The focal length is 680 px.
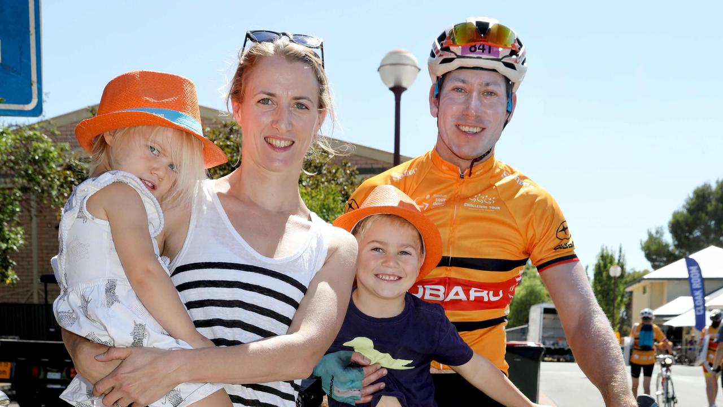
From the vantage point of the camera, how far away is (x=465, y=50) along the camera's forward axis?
366cm

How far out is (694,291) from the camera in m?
24.4

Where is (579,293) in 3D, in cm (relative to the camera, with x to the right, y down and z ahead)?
(105, 43, 328)

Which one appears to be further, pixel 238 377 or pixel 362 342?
pixel 362 342

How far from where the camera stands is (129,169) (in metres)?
2.55

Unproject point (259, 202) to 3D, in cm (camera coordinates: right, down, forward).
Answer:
(-43, -1, 285)

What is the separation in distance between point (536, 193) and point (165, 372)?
7.13 ft

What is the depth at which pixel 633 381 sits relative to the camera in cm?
1648

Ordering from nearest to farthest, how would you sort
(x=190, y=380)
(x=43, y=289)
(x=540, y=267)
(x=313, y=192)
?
(x=190, y=380) → (x=540, y=267) → (x=313, y=192) → (x=43, y=289)

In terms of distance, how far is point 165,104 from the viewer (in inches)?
105

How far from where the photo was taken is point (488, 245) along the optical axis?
353 centimetres

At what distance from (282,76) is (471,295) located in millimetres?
1504

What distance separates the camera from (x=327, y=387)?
2998 millimetres

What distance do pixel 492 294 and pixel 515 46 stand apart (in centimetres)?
136

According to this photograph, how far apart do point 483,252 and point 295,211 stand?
1126 millimetres

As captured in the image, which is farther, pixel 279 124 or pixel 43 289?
pixel 43 289

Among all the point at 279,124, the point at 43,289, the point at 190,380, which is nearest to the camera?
the point at 190,380

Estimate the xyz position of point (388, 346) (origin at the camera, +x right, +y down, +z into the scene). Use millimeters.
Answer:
(124, 648, 3064)

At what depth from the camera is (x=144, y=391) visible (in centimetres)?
218

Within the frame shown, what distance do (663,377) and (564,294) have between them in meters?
12.8

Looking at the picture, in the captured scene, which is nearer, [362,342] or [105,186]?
[105,186]

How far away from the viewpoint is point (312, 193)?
12148mm

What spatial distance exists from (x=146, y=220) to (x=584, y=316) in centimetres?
204
